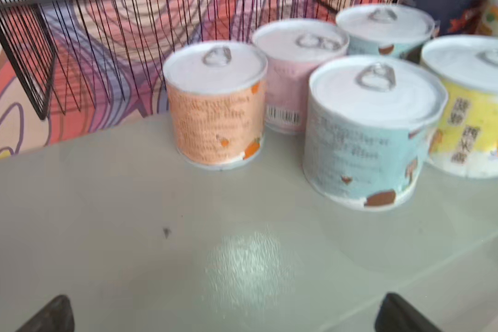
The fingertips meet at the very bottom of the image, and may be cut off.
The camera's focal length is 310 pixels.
how far is the pink can at (x=299, y=78) away from the gripper tips
0.170 m from the fingertips.
